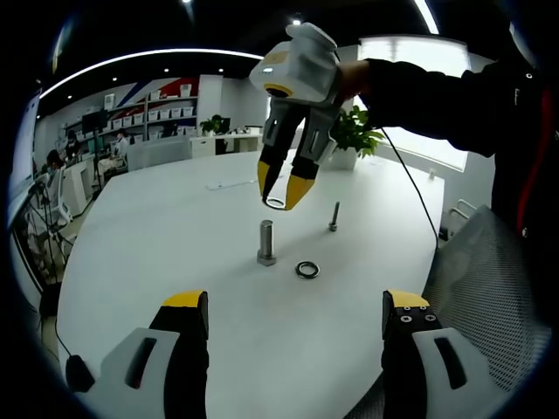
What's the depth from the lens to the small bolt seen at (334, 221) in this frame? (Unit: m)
Roughly 0.368 m from the viewpoint.
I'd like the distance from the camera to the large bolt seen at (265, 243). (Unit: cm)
The depth is 25.9 cm.
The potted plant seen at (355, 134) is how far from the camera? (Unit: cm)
About 82.6 cm.
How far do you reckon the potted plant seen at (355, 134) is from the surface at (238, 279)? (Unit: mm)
About 863 mm.
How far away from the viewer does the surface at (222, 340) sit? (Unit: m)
I'd say 0.153 m.
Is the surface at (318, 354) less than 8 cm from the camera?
no
